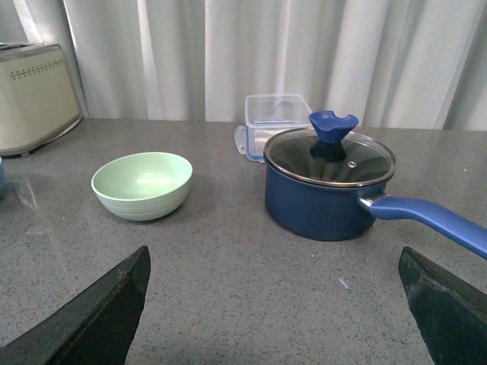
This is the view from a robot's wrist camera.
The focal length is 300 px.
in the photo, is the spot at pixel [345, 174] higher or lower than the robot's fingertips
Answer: higher
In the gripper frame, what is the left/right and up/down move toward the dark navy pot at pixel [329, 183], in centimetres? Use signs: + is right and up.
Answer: [8.6, -9.6]
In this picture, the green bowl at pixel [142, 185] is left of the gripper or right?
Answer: left
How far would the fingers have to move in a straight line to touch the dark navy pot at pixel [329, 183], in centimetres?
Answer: 25.3
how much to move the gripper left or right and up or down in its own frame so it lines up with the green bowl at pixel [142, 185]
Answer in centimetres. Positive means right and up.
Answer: [-16.8, -16.6]
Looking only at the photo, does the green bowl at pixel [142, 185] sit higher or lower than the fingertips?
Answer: higher
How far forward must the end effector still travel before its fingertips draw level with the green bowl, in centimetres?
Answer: 33.4
